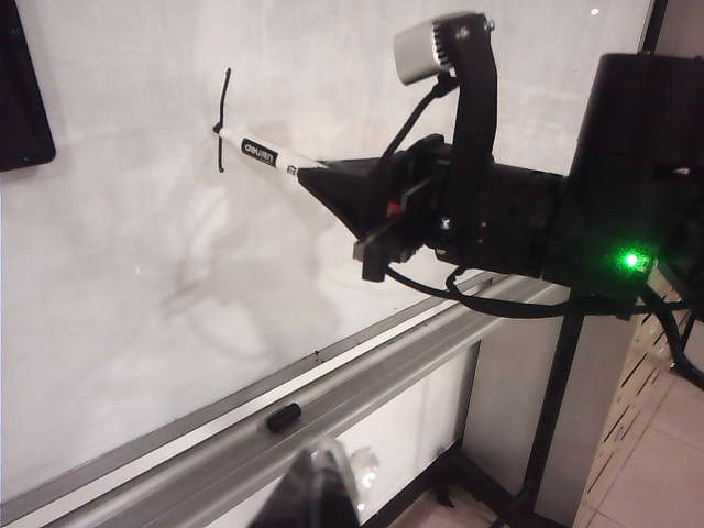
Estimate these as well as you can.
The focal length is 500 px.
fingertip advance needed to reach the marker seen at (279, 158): 258 millimetres.
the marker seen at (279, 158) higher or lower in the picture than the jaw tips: Higher.
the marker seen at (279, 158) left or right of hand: Left.
